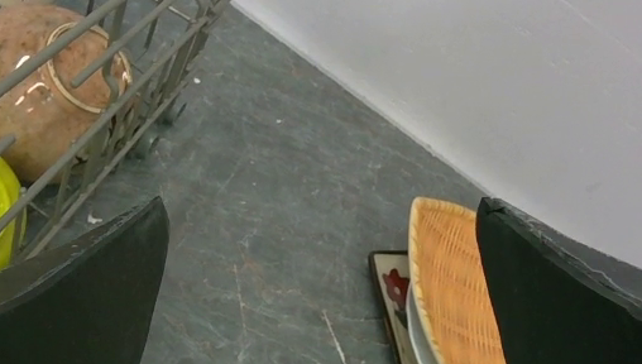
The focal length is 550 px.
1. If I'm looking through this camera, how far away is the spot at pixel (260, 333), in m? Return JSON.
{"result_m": 0.45}
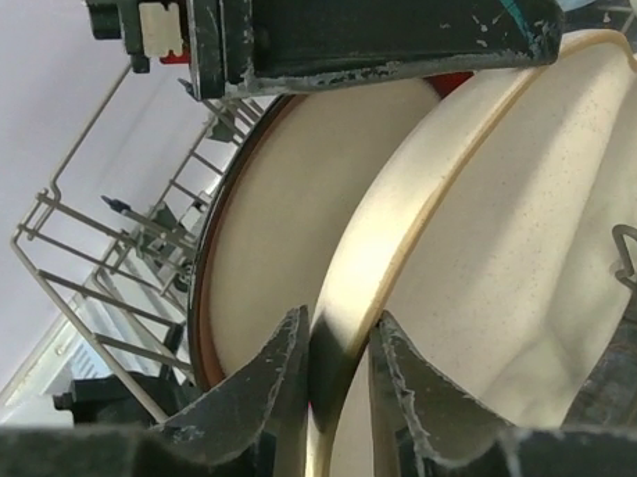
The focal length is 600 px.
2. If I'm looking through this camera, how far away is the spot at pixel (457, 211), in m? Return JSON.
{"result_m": 0.19}
